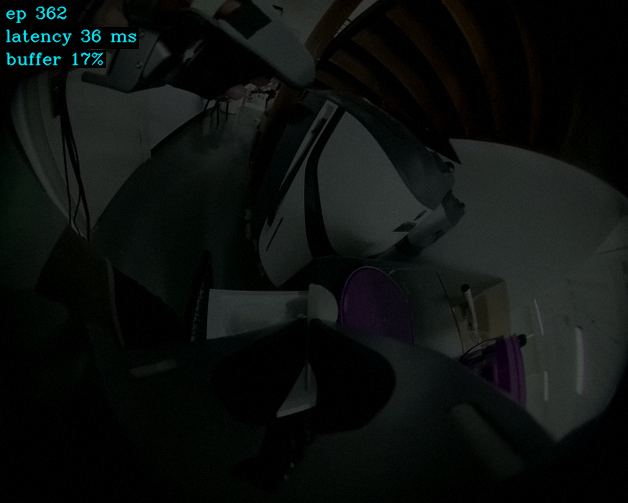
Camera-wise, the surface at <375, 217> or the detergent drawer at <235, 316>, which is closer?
the detergent drawer at <235, 316>
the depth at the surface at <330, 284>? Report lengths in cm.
19 cm
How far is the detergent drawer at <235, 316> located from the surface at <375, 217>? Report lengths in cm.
39 cm
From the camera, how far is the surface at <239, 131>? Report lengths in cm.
209 cm
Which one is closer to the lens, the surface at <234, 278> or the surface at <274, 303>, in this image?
the surface at <274, 303>
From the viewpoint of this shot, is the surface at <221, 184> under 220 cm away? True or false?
true
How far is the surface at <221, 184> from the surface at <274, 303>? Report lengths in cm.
156 cm
